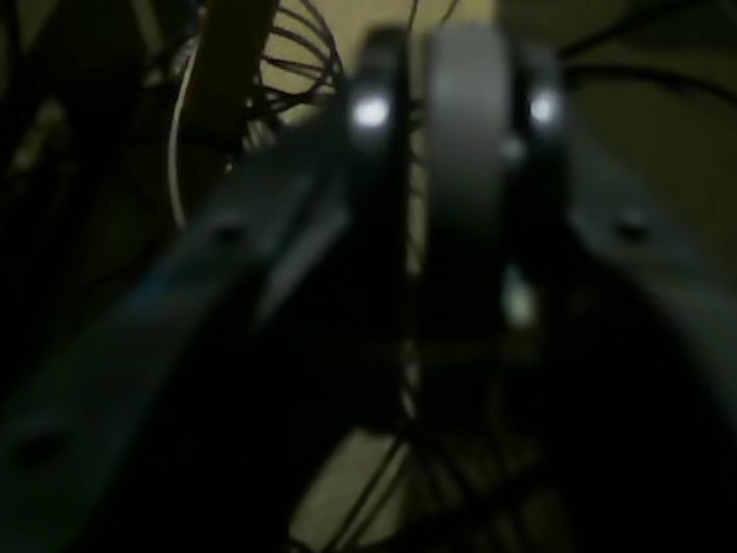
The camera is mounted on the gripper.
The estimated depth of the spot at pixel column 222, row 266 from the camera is eight centimetres.
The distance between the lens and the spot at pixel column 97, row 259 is ninety-two centimetres.
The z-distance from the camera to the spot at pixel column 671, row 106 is one hundred two centimetres.
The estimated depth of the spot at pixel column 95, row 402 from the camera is seven centimetres.
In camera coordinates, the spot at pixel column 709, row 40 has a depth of one hundred six centimetres.
